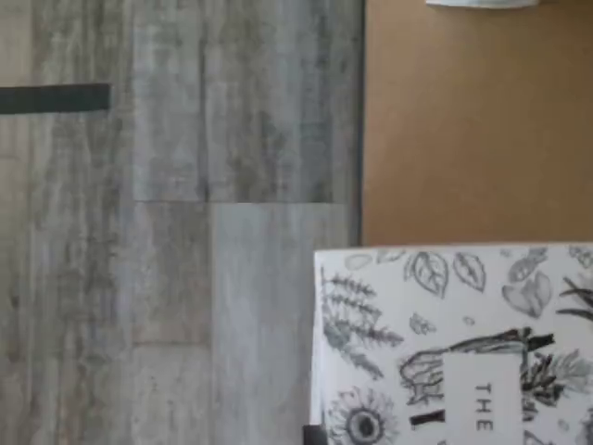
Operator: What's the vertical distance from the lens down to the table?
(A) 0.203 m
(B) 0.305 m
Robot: (B) 0.305 m
